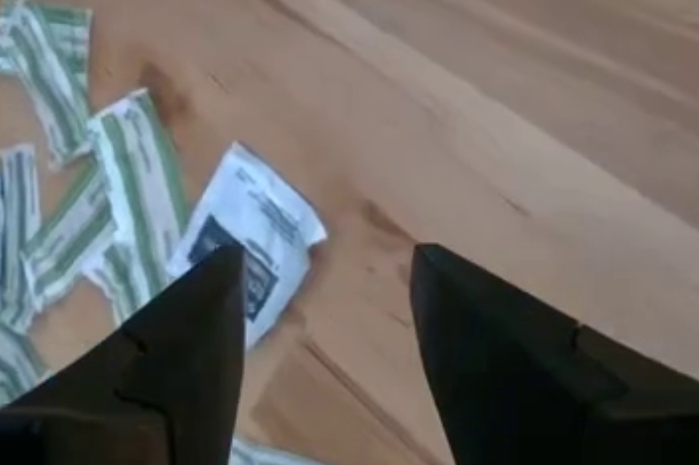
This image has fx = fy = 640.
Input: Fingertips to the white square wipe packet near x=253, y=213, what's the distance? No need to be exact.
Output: approximately 107 millimeters
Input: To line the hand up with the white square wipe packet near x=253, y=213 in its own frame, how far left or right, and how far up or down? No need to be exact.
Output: 18 millimeters left / 37 millimeters down
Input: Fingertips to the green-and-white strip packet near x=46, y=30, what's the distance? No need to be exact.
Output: approximately 231 millimeters
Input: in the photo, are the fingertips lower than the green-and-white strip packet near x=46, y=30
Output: yes
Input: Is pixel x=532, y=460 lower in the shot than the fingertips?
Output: yes
